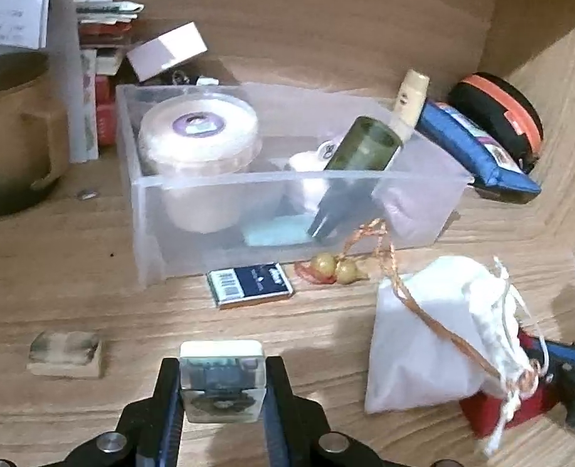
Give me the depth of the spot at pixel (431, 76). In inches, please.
20.0 inches
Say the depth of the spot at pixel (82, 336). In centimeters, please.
17.0 centimeters
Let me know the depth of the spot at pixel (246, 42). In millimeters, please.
408 millimeters
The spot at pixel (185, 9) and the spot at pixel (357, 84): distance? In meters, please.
0.240 meters
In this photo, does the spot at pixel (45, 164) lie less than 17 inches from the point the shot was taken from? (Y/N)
Y
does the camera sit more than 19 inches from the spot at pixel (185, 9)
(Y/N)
N
